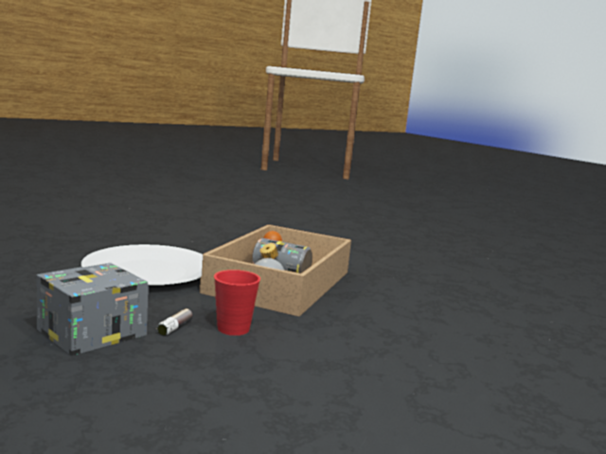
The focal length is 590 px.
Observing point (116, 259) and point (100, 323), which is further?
point (116, 259)

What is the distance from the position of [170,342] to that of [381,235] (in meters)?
0.919

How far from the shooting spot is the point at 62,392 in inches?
28.64

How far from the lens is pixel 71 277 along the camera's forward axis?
0.868 m

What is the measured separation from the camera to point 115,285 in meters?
0.855

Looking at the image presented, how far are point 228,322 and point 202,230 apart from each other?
65.6 centimetres

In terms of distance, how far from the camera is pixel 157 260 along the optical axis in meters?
1.254

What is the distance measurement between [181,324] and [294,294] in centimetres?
20.6

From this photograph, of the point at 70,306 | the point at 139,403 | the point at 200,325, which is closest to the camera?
the point at 139,403

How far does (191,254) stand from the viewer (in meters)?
1.272

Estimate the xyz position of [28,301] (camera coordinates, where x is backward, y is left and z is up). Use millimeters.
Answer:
(-989, 460, -125)

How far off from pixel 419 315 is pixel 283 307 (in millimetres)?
259

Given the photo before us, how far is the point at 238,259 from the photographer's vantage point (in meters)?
1.220

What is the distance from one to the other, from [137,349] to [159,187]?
4.170 feet

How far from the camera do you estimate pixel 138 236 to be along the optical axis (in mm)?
1432

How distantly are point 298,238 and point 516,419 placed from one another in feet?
2.206

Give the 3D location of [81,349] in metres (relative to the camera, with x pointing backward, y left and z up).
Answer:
(-0.827, 0.310, -0.172)

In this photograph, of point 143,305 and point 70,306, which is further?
point 143,305

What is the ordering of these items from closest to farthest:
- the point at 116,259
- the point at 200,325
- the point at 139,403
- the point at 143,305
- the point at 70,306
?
1. the point at 139,403
2. the point at 70,306
3. the point at 143,305
4. the point at 200,325
5. the point at 116,259

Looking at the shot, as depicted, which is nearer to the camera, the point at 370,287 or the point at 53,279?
the point at 53,279

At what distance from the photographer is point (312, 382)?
811 millimetres

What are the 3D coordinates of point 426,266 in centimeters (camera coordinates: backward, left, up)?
(-142.3, -29.8, -9.5)

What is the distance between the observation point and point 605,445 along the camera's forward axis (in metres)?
0.726
